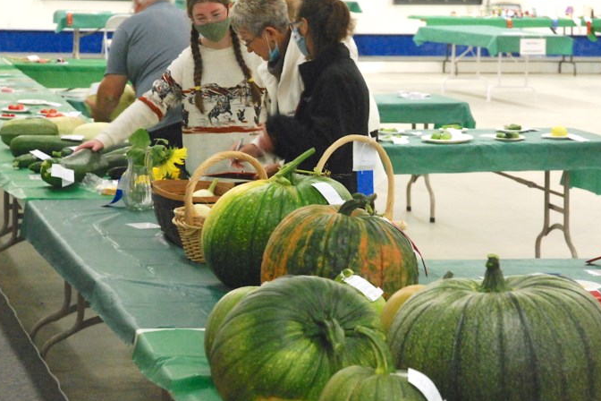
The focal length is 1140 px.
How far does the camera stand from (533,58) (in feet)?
57.8

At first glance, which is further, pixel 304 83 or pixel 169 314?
pixel 304 83

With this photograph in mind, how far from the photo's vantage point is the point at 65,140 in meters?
4.53

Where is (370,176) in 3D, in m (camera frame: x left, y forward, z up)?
(-0.24, 3.83, 0.08)

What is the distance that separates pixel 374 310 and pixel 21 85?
5.89m

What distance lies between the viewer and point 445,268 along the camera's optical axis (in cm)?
286

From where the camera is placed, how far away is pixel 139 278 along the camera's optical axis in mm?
2625

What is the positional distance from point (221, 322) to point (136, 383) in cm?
220

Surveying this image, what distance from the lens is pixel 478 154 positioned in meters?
5.43

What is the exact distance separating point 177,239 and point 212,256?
0.57 metres

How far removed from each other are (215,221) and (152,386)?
162 cm

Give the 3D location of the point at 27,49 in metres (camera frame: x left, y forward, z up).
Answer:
(3.98, 16.75, 2.19)

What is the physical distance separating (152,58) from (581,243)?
262cm

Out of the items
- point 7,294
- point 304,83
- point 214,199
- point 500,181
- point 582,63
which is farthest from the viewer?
point 582,63

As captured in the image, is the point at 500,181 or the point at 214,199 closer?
the point at 214,199

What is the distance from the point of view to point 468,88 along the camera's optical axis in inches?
589

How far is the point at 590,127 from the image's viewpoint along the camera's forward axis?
10.8 meters

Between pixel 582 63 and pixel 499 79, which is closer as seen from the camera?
pixel 499 79

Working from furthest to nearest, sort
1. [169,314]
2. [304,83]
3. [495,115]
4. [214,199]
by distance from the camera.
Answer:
[495,115], [304,83], [214,199], [169,314]

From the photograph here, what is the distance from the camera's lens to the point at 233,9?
379 centimetres

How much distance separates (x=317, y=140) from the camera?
11.4 ft

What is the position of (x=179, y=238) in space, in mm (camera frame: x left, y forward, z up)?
(313, 2955, -98)

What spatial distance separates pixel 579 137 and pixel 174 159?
2.96m
